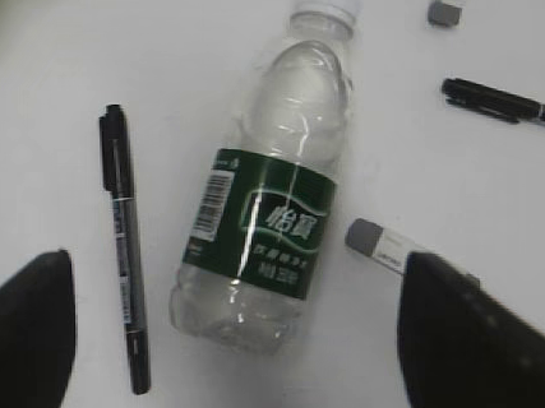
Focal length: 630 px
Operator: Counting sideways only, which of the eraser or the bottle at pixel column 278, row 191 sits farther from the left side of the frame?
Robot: the eraser
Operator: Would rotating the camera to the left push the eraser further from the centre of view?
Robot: yes
